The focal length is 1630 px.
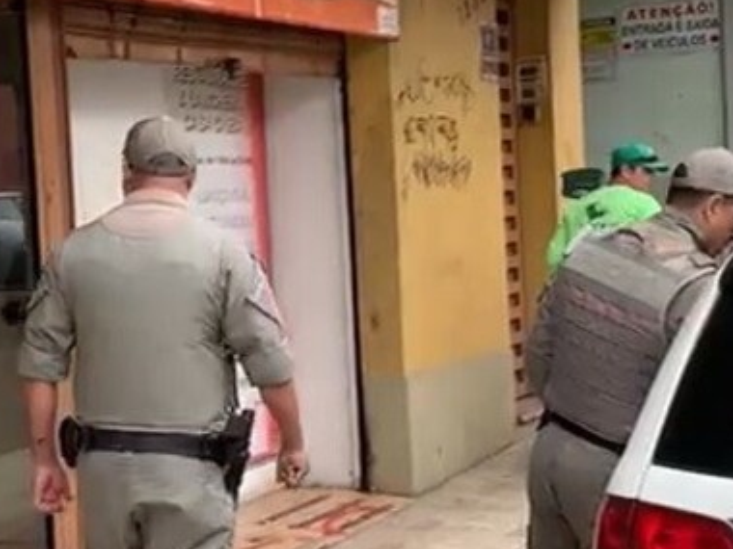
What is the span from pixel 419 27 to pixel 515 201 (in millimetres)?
2748

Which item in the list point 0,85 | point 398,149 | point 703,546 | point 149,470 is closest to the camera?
point 703,546

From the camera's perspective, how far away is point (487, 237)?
32.9 feet

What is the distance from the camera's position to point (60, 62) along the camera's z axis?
20.4ft

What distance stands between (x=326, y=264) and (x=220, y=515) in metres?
4.69

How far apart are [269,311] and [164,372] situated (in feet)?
1.06

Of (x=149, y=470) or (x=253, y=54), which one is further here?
(x=253, y=54)

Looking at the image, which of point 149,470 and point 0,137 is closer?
point 149,470

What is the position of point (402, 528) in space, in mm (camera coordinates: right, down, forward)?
(174, 1257, 8070)

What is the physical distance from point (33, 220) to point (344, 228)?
283cm

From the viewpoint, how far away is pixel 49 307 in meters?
4.27

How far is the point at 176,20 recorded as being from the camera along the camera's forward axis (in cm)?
716

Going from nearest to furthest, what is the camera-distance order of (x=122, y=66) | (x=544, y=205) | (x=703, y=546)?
(x=703, y=546) → (x=122, y=66) → (x=544, y=205)

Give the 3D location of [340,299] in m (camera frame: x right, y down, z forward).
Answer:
(-0.14, 0.13, 8.80)

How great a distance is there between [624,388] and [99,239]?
1.43 metres

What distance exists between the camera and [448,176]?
9.42 meters

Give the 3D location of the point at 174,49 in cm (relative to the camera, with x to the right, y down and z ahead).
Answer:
(-85, -100, 720)

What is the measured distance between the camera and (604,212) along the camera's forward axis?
7358 mm

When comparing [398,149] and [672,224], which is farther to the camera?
[398,149]

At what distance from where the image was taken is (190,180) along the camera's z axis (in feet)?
14.4

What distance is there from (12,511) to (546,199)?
6.00 metres

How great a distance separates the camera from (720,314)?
325 cm

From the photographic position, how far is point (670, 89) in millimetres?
14185
